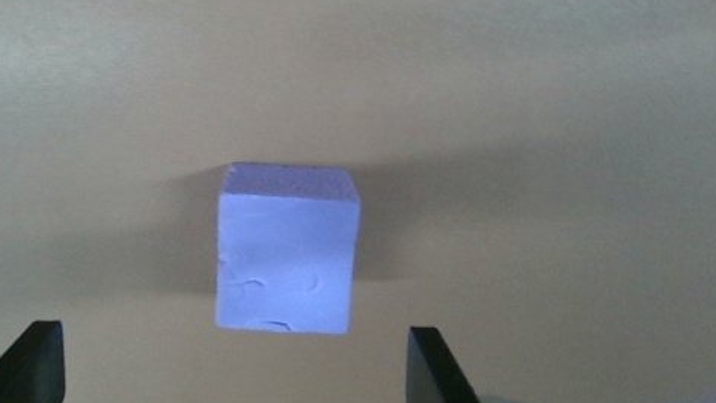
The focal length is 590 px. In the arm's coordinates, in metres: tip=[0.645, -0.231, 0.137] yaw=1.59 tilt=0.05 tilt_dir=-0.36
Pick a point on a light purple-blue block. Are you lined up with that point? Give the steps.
Light purple-blue block: pixel (287, 218)
Where the gripper would land: (252, 255)
Error right in the picture ~ 0.014 m
Error up in the picture ~ 0.016 m
Picture right, in the arm's axes = (cos(yaw), sin(yaw)) = (cos(1.59), sin(1.59)) = (-0.019, 1.000)
Picture up, in the arm's axes = (-sin(yaw), cos(yaw)) = (-1.000, -0.019)
Move = error right * picture right + error up * picture up = 0.014 * (-0.019, 1.000) + 0.016 * (-1.000, -0.019) = (-0.016, 0.014) m
New position = tip + move = (0.645, -0.231) + (-0.016, 0.014) = (0.629, -0.217) m
Distance to move = sqrt((-0.016)**2 + 0.014**2) = 0.021 m
Lined up (within 0.02 m)? 0.021 >= 0.02, so no
